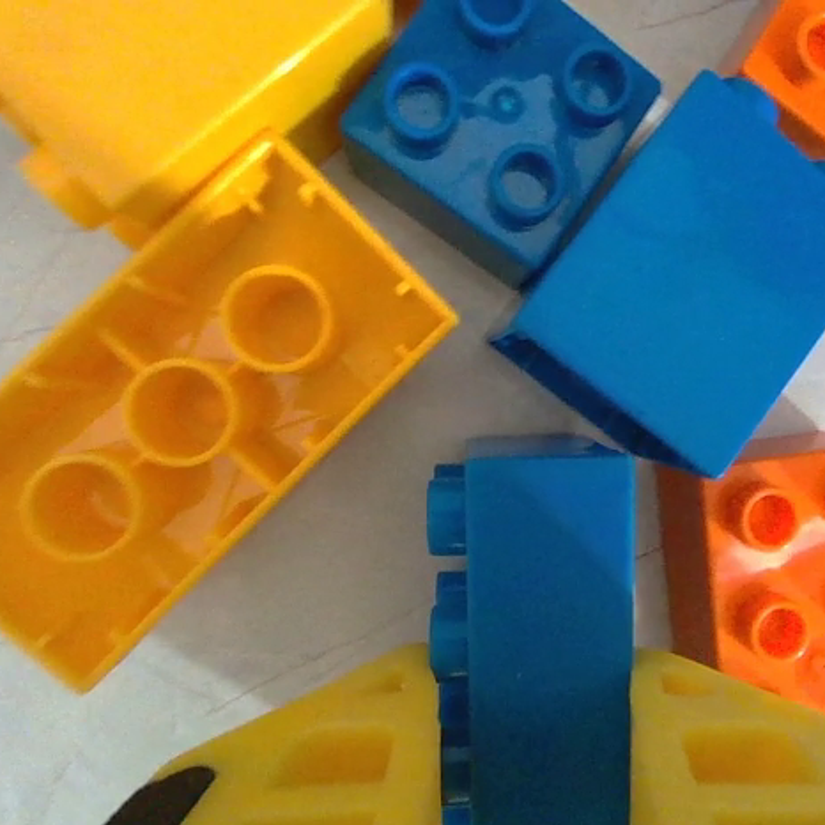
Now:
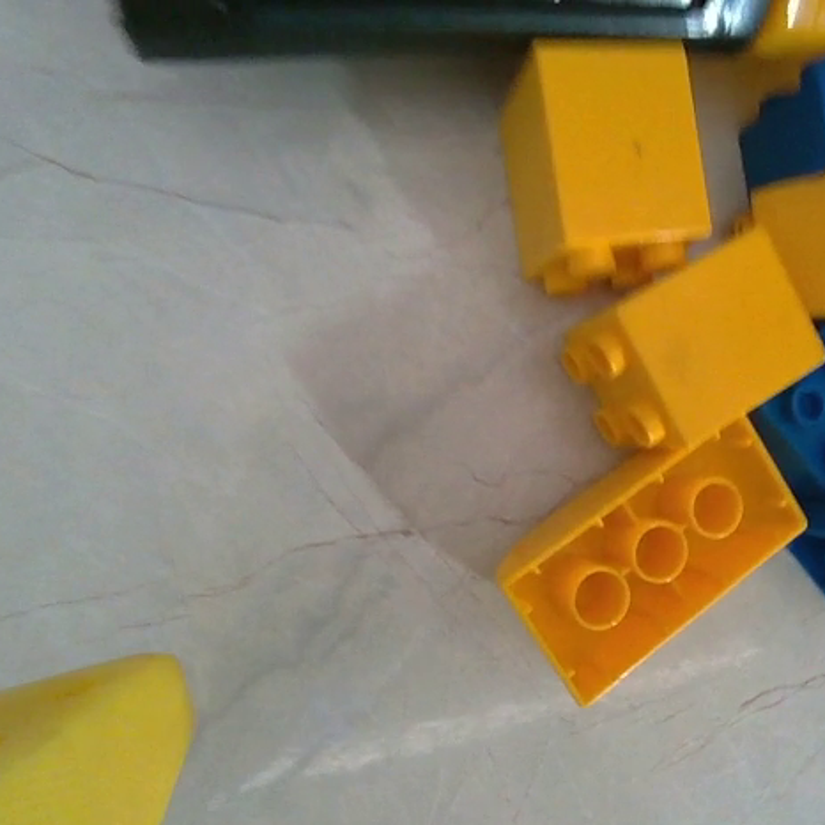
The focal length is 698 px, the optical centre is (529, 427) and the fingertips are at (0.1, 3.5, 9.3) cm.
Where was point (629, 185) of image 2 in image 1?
out of view
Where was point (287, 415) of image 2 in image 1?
out of view
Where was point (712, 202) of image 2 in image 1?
out of view
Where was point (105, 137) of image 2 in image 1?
out of view
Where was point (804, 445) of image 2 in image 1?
[447, 182]
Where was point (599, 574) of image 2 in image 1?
[68, 468]
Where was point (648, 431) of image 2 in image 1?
[50, 193]
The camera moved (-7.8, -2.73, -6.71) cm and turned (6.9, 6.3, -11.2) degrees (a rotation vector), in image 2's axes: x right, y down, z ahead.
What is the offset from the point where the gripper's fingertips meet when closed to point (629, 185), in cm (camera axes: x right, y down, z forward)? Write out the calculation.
Same point in image 1: out of view, so can't triangulate
Depth by eye ≈ 13.4 cm
Right of the camera = (x - centre x) * depth / focal length = (629 - 529) * 13.4 / 698 = 1.9 cm
Down from the camera = (y - centre y) * depth / focal length = (185 - 427) * 13.4 / 698 = -4.6 cm
From the fingertips = (right, down, depth) - fingertips = (1.9, -4.6, 13.4) - (0.1, 3.5, 9.3) = (1.8, -8.1, 4.1) cm
Would closing now pinch that exact spot? no
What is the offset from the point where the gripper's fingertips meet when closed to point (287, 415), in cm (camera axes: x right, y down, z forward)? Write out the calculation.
Same point in image 1: out of view, so can't triangulate
Depth by eye ≈ 14.6 cm
Right of the camera = (x - centre x) * depth / focal length = (287 - 529) * 14.6 / 698 = -5.1 cm
Down from the camera = (y - centre y) * depth / focal length = (415 - 427) * 14.6 / 698 = -0.3 cm
From the fingertips = (right, down, depth) - fingertips = (-5.1, -0.3, 14.6) - (0.1, 3.5, 9.3) = (-5.2, -3.8, 5.3) cm
Would closing now pinch that exact spot? no
